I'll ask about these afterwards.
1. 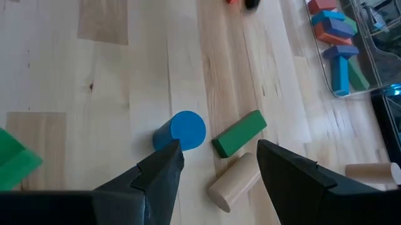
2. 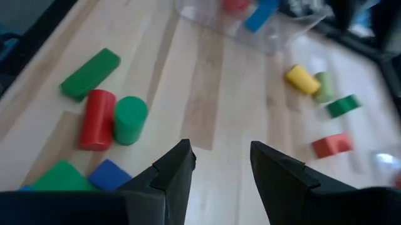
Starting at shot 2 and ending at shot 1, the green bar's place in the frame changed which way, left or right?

Right

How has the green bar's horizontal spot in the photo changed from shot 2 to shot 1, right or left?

Right

